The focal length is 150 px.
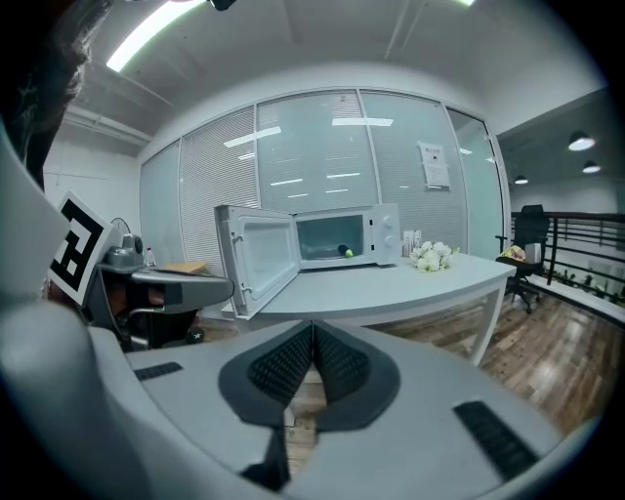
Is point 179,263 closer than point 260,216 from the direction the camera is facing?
No

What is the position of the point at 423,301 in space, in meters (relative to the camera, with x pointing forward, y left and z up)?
(0.300, -0.272, -0.130)

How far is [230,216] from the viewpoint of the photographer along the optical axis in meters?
0.263

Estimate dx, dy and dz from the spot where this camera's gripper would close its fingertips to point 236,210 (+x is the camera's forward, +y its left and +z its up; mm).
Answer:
(173, 149, 132)

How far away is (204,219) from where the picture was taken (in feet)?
4.455

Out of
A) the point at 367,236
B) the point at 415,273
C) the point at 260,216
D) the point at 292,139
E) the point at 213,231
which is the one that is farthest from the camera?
the point at 213,231

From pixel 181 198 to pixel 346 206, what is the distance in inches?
73.21

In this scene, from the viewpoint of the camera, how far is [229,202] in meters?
1.309

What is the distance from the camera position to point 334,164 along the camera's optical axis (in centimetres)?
117.8

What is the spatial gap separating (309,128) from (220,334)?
2.218 metres

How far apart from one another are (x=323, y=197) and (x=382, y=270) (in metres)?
0.890

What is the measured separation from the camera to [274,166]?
1.224m

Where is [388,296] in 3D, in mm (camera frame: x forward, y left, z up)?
(339, -191, -121)

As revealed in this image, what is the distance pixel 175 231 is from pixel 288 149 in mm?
1641

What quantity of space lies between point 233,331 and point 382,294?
1.574 metres

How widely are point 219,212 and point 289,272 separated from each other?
0.320 meters

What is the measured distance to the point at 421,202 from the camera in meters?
1.161

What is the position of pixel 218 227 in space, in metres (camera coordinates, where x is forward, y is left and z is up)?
(0.260, 0.185, 0.042)

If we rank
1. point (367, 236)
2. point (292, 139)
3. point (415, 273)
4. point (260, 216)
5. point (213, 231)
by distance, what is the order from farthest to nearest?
point (213, 231) → point (292, 139) → point (367, 236) → point (415, 273) → point (260, 216)

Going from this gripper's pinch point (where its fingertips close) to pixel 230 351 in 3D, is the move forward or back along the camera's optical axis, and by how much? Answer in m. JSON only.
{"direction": "back", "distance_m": 0.051}

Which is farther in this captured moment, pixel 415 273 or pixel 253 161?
pixel 253 161

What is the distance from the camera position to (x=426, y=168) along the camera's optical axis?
110.3 cm

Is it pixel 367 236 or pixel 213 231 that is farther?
pixel 213 231

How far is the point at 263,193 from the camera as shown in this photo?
126.9 centimetres

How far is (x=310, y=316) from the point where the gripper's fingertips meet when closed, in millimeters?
240

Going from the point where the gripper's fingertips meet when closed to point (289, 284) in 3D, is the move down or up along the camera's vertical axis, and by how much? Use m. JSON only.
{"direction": "down", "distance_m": 0.074}

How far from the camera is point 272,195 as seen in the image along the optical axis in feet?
4.146
